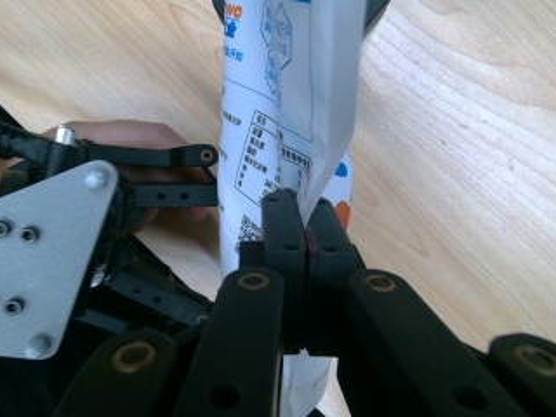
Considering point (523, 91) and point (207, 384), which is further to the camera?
point (523, 91)

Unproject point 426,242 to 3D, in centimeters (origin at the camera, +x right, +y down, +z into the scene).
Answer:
(10.2, 2.3, 26.4)

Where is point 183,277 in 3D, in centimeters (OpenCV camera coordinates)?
(-7.0, 5.0, 27.5)

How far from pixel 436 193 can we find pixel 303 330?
0.21m

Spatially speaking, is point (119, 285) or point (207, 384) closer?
point (207, 384)

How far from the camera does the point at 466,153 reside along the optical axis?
260mm

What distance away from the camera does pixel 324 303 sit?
0.269 ft

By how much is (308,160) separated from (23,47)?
28.2 centimetres

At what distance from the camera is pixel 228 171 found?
0.485ft

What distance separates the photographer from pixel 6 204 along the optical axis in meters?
0.11

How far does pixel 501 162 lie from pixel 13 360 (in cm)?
38.0

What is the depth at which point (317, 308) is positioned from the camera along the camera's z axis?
0.08 metres

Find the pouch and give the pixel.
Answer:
(285, 105)

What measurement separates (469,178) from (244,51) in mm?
197

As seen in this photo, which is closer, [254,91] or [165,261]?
[254,91]

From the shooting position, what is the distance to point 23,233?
11.3 centimetres

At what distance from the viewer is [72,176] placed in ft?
0.39

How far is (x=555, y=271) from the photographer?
0.26m
